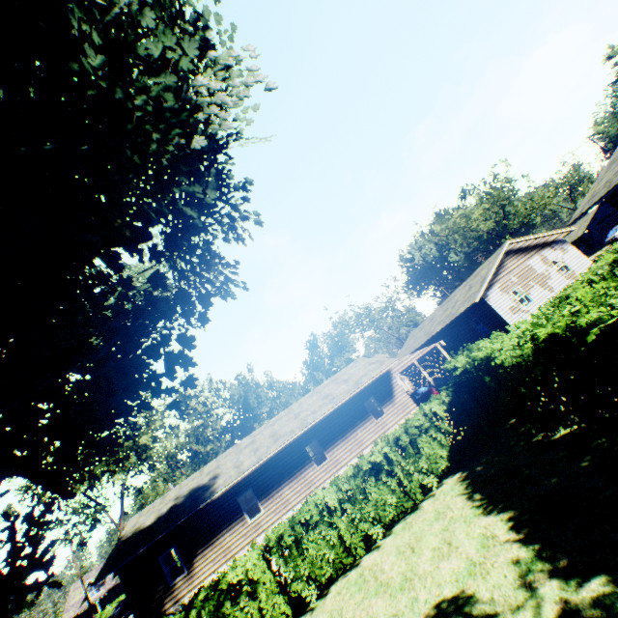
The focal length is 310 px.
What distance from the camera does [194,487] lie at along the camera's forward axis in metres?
20.9

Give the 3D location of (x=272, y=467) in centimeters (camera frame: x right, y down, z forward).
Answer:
(-232, 1018, 1981)

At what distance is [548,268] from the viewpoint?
2452cm

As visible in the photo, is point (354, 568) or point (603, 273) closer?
point (354, 568)

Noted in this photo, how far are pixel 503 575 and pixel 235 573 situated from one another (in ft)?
25.0

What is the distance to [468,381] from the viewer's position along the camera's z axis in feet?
38.6

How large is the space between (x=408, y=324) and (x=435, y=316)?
1201 inches

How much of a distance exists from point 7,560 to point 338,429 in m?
17.1

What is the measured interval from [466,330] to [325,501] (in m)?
21.1

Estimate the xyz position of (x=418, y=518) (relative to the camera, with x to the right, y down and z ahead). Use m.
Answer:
(3.45, 6.58, 9.73)

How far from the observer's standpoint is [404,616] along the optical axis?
6352mm

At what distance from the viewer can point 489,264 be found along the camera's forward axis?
25312 mm

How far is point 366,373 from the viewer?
23.0 metres

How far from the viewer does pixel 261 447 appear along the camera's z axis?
2078 centimetres

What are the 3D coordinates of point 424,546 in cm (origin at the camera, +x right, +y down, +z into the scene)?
(304, 624, 813)

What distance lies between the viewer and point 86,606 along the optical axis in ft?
165

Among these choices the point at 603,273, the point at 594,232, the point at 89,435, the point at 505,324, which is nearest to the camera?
the point at 89,435

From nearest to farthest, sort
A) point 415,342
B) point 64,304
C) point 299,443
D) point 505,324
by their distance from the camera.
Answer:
1. point 64,304
2. point 299,443
3. point 505,324
4. point 415,342

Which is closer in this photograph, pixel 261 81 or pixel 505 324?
pixel 261 81

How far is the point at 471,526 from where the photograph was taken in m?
7.52

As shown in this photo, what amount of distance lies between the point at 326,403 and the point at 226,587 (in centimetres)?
1309

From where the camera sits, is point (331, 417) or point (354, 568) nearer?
point (354, 568)

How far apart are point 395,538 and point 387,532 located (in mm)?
788
